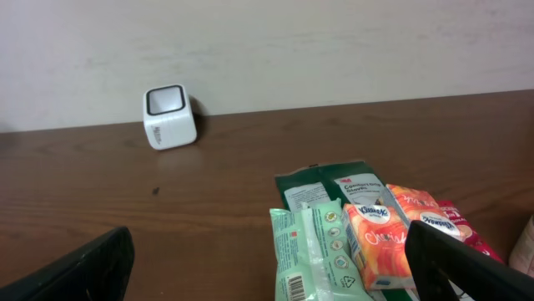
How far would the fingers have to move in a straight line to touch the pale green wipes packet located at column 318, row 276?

164 mm.

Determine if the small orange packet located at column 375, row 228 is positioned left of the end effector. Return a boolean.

False

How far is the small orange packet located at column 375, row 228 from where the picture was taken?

246 mm.

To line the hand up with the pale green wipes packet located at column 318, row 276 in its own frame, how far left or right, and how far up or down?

Right by 46 mm and down by 125 mm.

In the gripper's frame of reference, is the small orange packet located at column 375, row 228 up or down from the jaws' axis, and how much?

Down by 97 mm.

